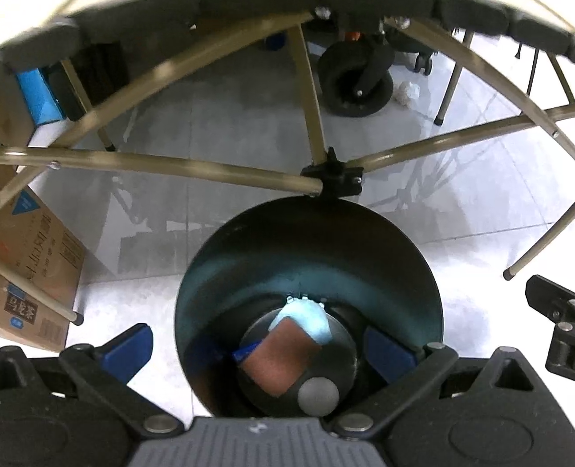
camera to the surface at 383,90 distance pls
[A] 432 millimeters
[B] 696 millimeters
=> B
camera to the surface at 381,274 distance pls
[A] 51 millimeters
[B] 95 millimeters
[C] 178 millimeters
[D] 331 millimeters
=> D
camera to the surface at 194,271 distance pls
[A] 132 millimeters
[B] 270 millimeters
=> B
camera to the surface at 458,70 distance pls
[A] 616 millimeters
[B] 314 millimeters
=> A
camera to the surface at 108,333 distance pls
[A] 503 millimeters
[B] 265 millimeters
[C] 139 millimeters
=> A
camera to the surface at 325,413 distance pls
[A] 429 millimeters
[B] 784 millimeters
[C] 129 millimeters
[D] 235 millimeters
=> A
